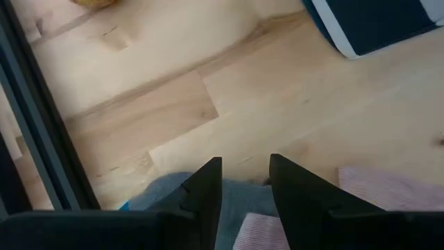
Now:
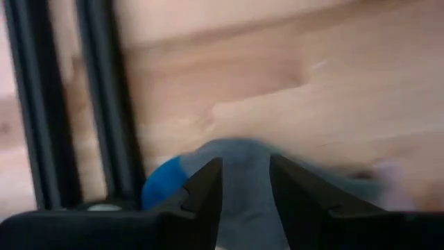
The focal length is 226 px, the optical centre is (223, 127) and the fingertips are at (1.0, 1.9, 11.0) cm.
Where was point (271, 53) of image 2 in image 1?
[183, 97]
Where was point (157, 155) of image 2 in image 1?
[113, 204]
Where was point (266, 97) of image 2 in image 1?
[188, 134]
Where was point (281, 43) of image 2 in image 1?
[189, 88]
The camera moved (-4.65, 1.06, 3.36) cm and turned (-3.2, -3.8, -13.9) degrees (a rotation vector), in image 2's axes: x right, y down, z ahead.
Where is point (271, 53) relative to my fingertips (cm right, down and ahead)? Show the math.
In image 1: (183, 97)
Lens distortion: small
Without the rotation = (183, 97) rotated by (3.2, 3.8, 13.9) degrees = (208, 77)
Disparity in x = 208 - 271 = -63 px
Pixels from centre = 208 - 223 = -15 px
Depth = (focal length × move right - pixels from centre × move ahead) / disparity = (226 × (-4.65) - (-15) × 3.36) / (-63) = (-1050.9 - (-50.4)) / (-63) = -1000.5 / (-63) = 15.9 cm
Right of the camera = (x - centre x) × depth / focal length = (271 - 223) × 15.9 / 226 = 3.4 cm
Down from the camera = (y - centre y) × depth / focal length = (53 - 127) × 15.9 / 226 = -5.2 cm
Offset = (right, down, depth) - fingertips = (3.4, -5.2, 15.9) - (1.0, 1.9, 11.0) = (2.4, -7.1, 4.9) cm
Would closing now pinch that exact spot? no
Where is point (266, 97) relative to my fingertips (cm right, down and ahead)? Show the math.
In image 1: (188, 134)
Lens distortion: small
Without the rotation = (188, 134) rotated by (3.2, 3.8, 13.9) degrees = (204, 115)
Disparity in x = 204 - 266 = -62 px
Pixels from centre = 204 - 223 = -19 px
Depth = (focal length × move right - pixels from centre × move ahead) / disparity = (226 × (-4.65) - (-19) × 3.36) / (-62) = (-1050.9 - (-63.84)) / (-62) = -987.06 / (-62) = 15.9 cm
Right of the camera = (x - centre x) × depth / focal length = (266 - 223) × 15.9 / 226 = 3.0 cm
Down from the camera = (y - centre y) × depth / focal length = (97 - 127) × 15.9 / 226 = -2.1 cm
Offset = (right, down, depth) - fingertips = (3.0, -2.1, 15.9) - (1.0, 1.9, 11.0) = (2.0, -4.0, 4.9) cm
Would closing now pinch that exact spot? no
